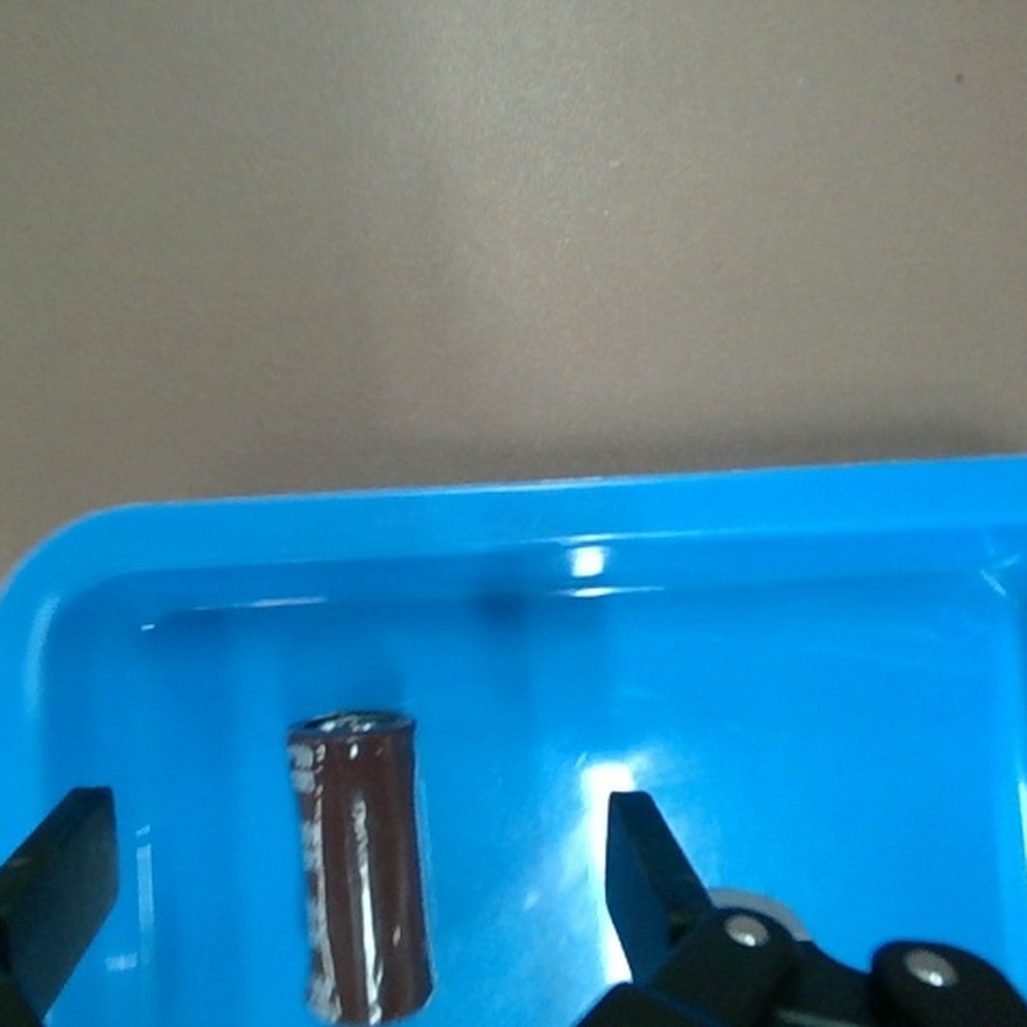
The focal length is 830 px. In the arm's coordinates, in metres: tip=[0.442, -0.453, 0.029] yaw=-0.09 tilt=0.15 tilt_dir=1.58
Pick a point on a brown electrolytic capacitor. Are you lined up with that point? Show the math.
Brown electrolytic capacitor: pixel (358, 863)
Spot straight below the gripper: (366, 816)
Error right in the picture ≈ -0.001 m
Error up in the picture ≈ -0.010 m
Picture right, in the arm's axes = (cos(yaw), sin(yaw)) = (cos(-0.09), sin(-0.09)) = (0.996, -0.090)
Picture up, in the arm's axes = (-sin(yaw), cos(yaw)) = (0.090, 0.996)
Move = error right × picture right + error up × picture up = -0.001 × (0.996, -0.090) + (-0.010) × (0.090, 0.996) = (-0.002, -0.010) m
Target = tip + move = (0.442, -0.453) + (-0.002, -0.010) = (0.440, -0.463) m
Distance to move = √((-0.002)² + (-0.010)²) = 0.010 m
Lined up (within 0.02 m)? 0.010 < 0.02, so yes
